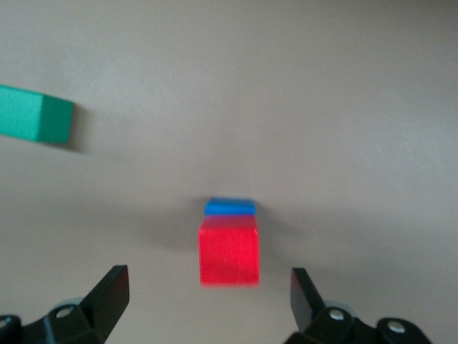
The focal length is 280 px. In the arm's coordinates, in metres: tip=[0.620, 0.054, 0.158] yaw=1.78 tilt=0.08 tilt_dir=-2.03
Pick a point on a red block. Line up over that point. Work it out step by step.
Red block: pixel (229, 251)
Spot straight below the gripper: (220, 246)
Offset right in the picture: about 0.006 m
Offset up in the picture: about -0.004 m
Picture right, in the arm's axes = (cos(yaw), sin(yaw)) = (cos(1.78), sin(1.78)) = (-0.208, 0.978)
Picture up, in the arm's axes = (-sin(yaw), cos(yaw)) = (-0.978, -0.208)
Move = offset right * picture right + offset up * picture up = 0.006 * (-0.208, 0.978) + (-0.004) * (-0.978, -0.208) = (0.003, 0.007) m
New position = tip + move = (0.620, 0.054) + (0.003, 0.007) = (0.623, 0.061) m
Length of the move = sqrt(0.003^2 + 0.007^2) = 0.008 m
Lined up before the move (within 0.02 m)? 0.008 < 0.02, so yes
